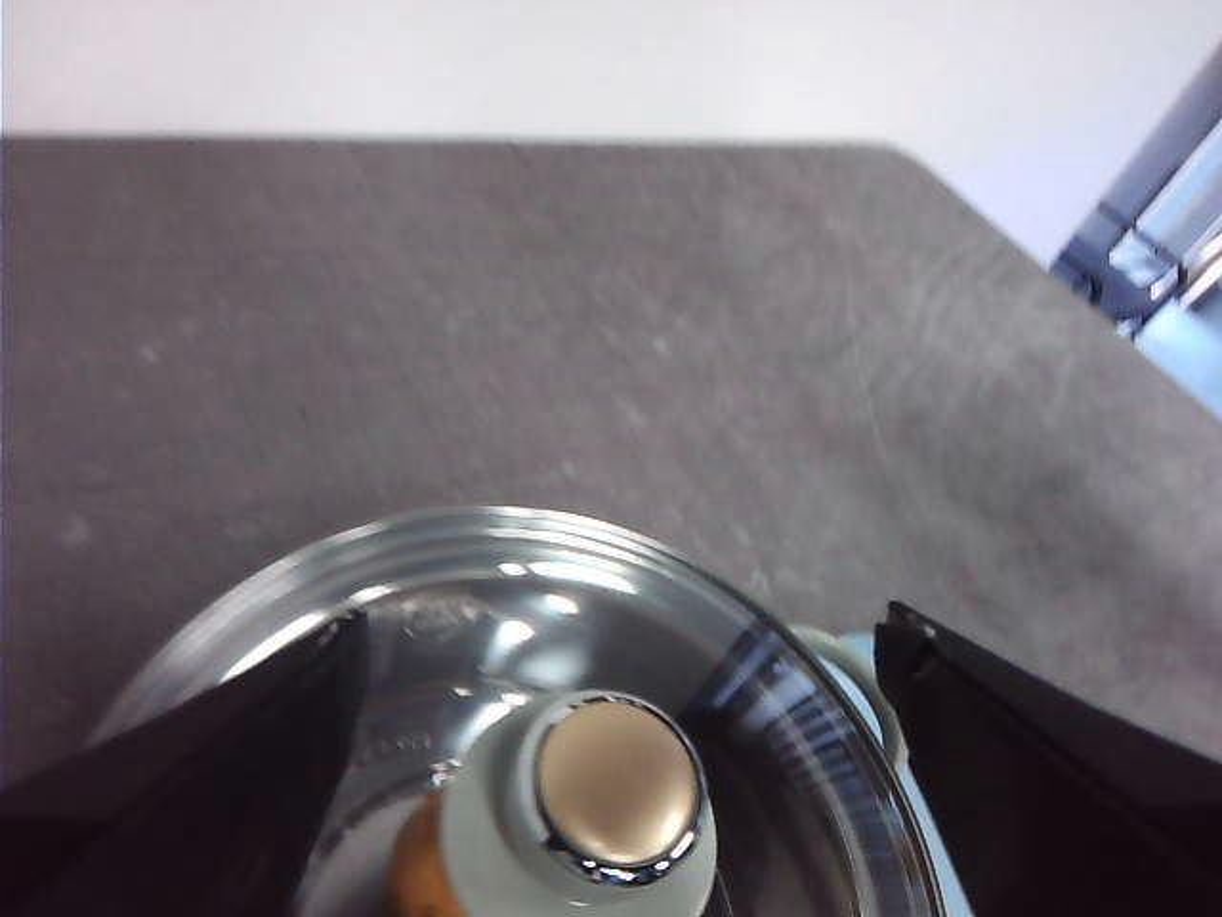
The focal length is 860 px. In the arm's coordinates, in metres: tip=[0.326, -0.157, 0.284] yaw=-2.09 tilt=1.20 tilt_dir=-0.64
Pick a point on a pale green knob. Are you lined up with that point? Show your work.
Pale green knob: at (611, 791)
Where the gripper would land if it went straight down: (493, 899)
Error right in the image ≈ 0.022 m
Error up in the image ≈ 0.017 m
Image right, in the arm's axes = (cos(yaw), sin(yaw)) = (cos(-2.09), sin(-2.09)) = (-0.496, -0.868)
Image up, in the arm's axes = (-sin(yaw), cos(yaw)) = (0.868, -0.496)
Move = error right × image right + error up × image up = 0.022 × (-0.496, -0.868) + 0.017 × (0.868, -0.496) = (0.004, -0.028) m
New position = tip + move = (0.326, -0.157) + (0.004, -0.028) = (0.330, -0.185) m
Distance to move = √(0.004² + (-0.028)²) = 0.028 m
Lined up (within 0.02 m)? 0.028 ≥ 0.02, so no
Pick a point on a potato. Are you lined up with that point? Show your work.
Potato: at (415, 866)
Where the gripper would land if it went straight down: (493, 899)
Error right in the image ≈ -0.014 m
Error up in the image ≈ 0.038 m
Image right, in the arm's axes = (cos(yaw), sin(yaw)) = (cos(-2.09), sin(-2.09)) = (-0.496, -0.868)
Image up, in the arm's axes = (-sin(yaw), cos(yaw)) = (0.868, -0.496)
Move = error right × image right + error up × image up = -0.014 × (-0.496, -0.868) + 0.038 × (0.868, -0.496) = (0.040, -0.007) m
New position = tip + move = (0.326, -0.157) + (0.040, -0.007) = (0.366, -0.164) m
Distance to move = √(0.040² + (-0.007)²) = 0.041 m
Lined up (within 0.02 m)? 0.041 ≥ 0.02, so no
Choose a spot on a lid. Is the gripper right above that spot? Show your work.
Lid: at (518, 633)
Where the gripper would land if it went straight down: (493, 899)
Error right in the image ≈ 0.009 m
Error up in the image ≈ 0.120 m
Image right, in the arm's axes = (cos(yaw), sin(yaw)) = (cos(-2.09), sin(-2.09)) = (-0.496, -0.868)
Image up, in the arm's axes = (-sin(yaw), cos(yaw)) = (0.868, -0.496)
Move = error right × image right + error up × image up = 0.009 × (-0.496, -0.868) + 0.120 × (0.868, -0.496) = (0.100, -0.067) m
New position = tip + move = (0.326, -0.157) + (0.100, -0.067) = (0.426, -0.224) m
Distance to move = √(0.100² + (-0.067)²) = 0.120 m
Lined up (within 0.02 m)? 0.120 ≥ 0.02, so no
